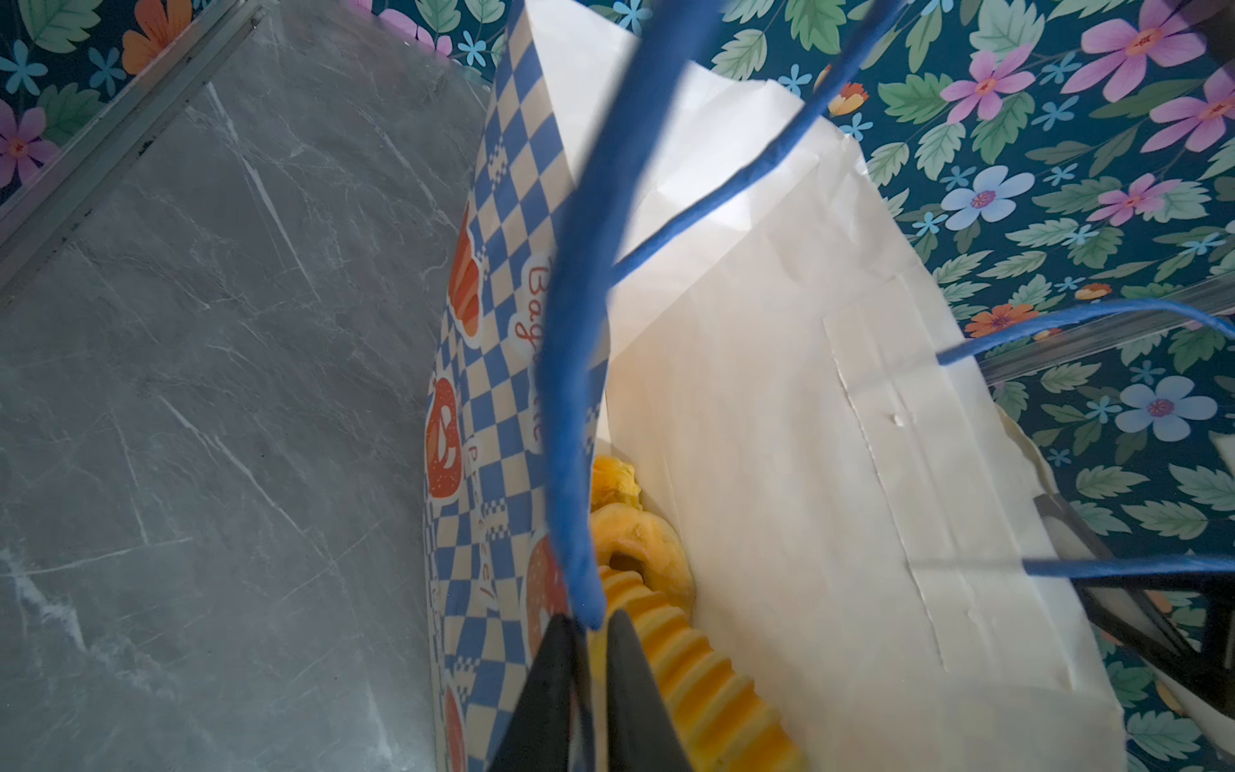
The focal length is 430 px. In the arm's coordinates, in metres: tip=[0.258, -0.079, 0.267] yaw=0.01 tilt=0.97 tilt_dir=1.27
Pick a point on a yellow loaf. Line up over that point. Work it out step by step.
Yellow loaf: pixel (727, 725)
Spot straight below the gripper: (438, 617)
Gap right in the image ≈ 0.115 m
Gap up in the image ≈ -0.041 m
Image right, in the arm's axes = (cos(yaw), sin(yaw)) = (cos(0.01), sin(0.01)) = (1.000, 0.010)
Image up, in the arm's axes = (-sin(yaw), cos(yaw)) = (-0.010, 1.000)
Move = gap right × image right + gap up × image up = 0.115 × (1.000, 0.010) + (-0.041) × (-0.010, 1.000) = (0.115, -0.040) m
Target = tip + move = (0.258, -0.079) + (0.115, -0.040) = (0.373, -0.119) m
Distance to move = √(0.115² + (-0.040)²) = 0.122 m
Lined up before moving (within 0.02 m)? 0.122 ≥ 0.02, so no
